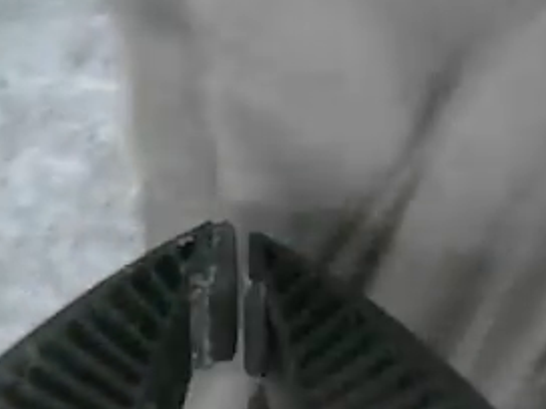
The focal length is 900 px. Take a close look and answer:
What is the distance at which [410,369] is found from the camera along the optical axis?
10.4 cm

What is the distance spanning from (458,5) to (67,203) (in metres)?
0.071

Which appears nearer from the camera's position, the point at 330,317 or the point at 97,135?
the point at 330,317

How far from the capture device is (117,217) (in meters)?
0.153

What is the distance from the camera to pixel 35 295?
6.37 inches

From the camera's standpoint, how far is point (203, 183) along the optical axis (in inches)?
5.69

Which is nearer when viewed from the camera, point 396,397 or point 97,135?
point 396,397

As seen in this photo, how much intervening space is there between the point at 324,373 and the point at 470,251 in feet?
0.166

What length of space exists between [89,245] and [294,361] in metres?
0.060

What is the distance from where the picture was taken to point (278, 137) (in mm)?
140

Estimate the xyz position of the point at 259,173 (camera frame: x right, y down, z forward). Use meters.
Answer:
(-0.002, -0.005, 0.143)

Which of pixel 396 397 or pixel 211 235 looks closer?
pixel 396 397

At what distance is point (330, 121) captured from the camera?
13.8 cm

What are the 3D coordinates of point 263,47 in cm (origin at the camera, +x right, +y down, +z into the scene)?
(-0.1, -2.3, 13.2)

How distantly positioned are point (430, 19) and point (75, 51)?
54 mm

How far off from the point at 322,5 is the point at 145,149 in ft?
0.121

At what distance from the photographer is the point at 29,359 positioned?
0.102 m

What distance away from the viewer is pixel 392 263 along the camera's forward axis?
0.149 m

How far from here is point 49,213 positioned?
15.3cm

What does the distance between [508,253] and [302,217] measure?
34mm

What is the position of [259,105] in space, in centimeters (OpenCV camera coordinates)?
(-0.2, -1.5, 13.7)
